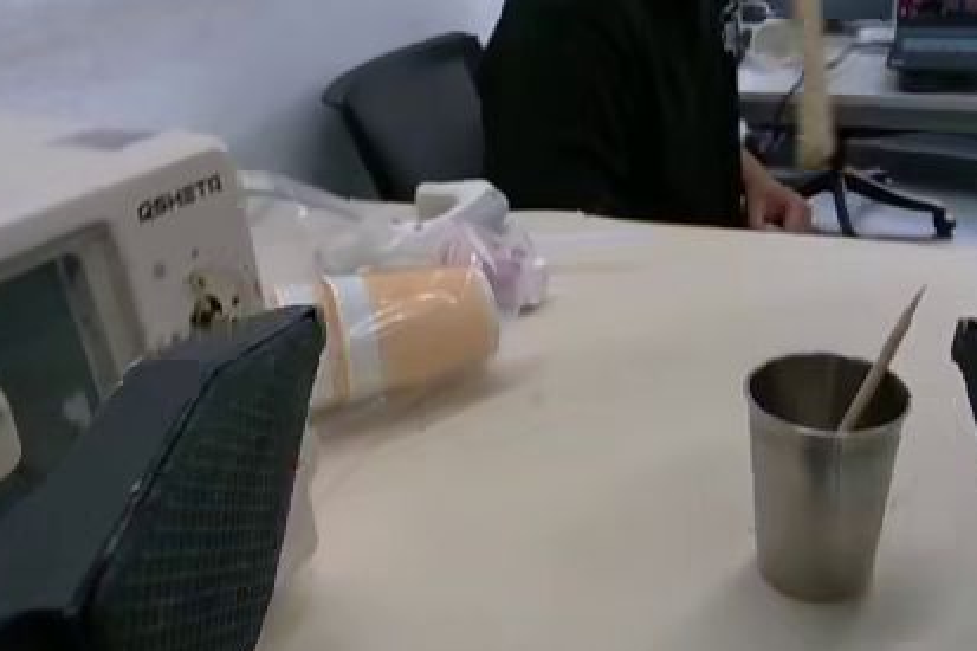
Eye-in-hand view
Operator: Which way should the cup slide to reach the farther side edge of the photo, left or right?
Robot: left
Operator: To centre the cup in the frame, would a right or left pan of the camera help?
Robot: right
